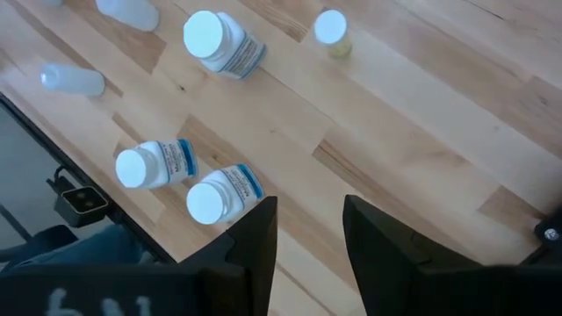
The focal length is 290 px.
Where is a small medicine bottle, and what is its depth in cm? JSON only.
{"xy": [226, 48], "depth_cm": 24.9}
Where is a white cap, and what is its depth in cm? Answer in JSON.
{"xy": [330, 25], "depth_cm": 23.0}
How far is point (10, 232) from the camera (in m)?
1.616
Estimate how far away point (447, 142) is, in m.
0.268
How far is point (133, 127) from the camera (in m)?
0.382
